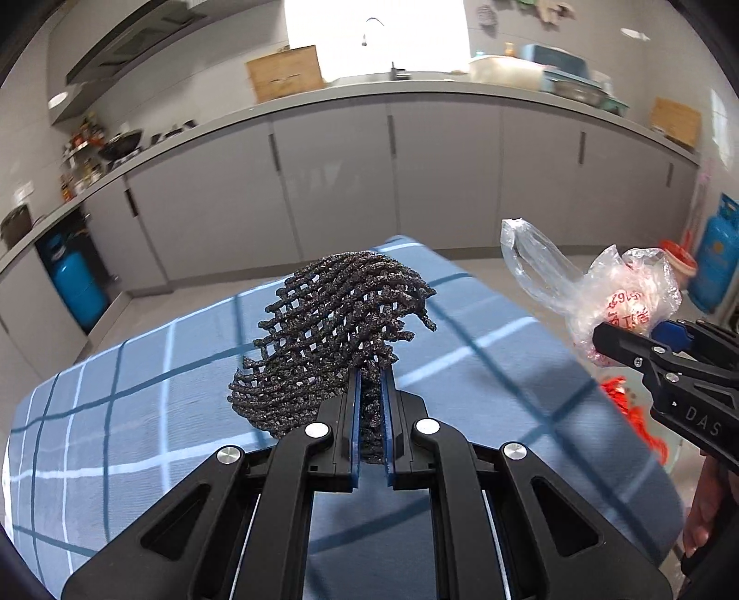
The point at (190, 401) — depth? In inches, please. 9.4 in.
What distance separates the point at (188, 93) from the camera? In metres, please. 1.099 m.
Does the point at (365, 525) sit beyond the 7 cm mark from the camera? Yes.
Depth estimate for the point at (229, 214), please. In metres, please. 1.087 m.
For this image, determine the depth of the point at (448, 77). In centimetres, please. 111.8 cm.
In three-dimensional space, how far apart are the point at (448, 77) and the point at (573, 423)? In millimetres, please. 1626 mm.
